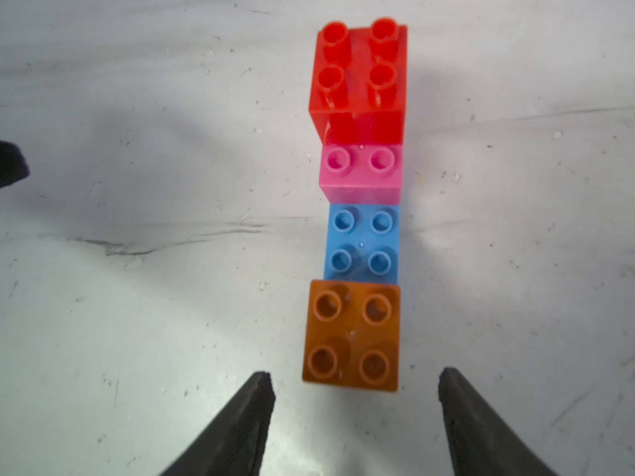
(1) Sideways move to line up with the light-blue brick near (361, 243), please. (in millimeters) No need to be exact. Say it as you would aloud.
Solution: Right three millimetres
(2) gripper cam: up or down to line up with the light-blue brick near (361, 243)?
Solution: Up
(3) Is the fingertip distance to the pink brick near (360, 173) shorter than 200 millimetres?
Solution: Yes
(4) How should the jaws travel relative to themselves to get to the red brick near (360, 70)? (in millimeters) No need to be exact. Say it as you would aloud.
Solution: Right two millimetres, up ninety-three millimetres and forward forty-one millimetres
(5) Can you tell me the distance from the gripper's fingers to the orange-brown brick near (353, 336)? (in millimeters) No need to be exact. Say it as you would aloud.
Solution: Twenty millimetres
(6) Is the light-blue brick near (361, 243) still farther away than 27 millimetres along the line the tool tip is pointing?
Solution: Yes
